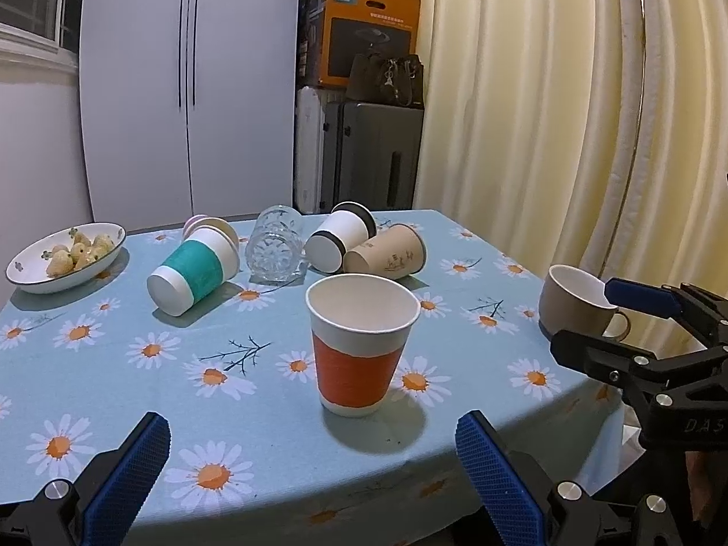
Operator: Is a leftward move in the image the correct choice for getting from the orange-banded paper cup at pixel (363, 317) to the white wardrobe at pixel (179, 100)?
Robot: yes
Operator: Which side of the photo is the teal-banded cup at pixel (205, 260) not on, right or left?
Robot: right
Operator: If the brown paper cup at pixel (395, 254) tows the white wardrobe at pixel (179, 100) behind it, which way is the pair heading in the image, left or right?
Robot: right
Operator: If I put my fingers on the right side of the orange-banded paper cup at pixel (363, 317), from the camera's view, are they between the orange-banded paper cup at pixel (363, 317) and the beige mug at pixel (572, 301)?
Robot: yes
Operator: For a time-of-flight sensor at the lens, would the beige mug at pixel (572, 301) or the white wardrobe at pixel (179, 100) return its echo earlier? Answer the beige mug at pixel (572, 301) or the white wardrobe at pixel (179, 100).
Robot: the beige mug
